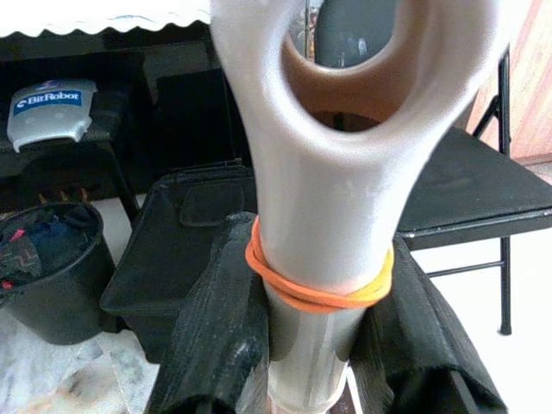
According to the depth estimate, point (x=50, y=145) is 754 mm from the camera.
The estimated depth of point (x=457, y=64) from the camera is 61 mm.
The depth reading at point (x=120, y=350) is 881 mm.
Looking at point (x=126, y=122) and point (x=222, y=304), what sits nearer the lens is point (x=222, y=304).
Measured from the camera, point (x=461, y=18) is 58 mm away.
